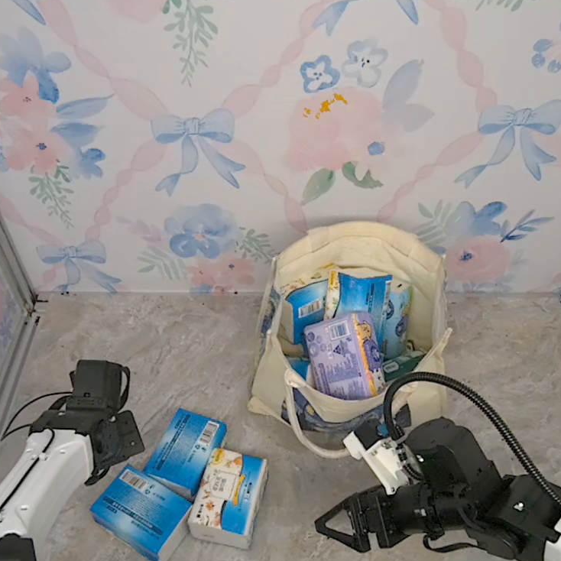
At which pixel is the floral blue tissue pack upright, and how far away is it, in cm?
(397, 299), 95.2 cm
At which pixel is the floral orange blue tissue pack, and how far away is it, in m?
(230, 494), 0.875 m
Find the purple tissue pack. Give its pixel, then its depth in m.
(345, 355), 0.844 m
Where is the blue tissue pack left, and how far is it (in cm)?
(150, 513), 85.3 cm
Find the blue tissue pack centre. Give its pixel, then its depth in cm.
(180, 461), 91.0 cm
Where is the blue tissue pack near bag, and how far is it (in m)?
(307, 304), 0.939 m
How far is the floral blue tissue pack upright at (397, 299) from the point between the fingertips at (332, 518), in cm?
39.0
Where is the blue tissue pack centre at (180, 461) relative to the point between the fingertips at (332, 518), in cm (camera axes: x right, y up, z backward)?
-22.4, 4.6, -15.8
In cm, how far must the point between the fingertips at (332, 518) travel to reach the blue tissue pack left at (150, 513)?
28.1
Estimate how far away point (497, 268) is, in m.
1.226
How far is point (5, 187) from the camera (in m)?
1.058
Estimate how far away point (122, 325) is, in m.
1.189
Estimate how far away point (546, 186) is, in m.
1.065
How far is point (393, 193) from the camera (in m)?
1.087
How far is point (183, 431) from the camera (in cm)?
94.5
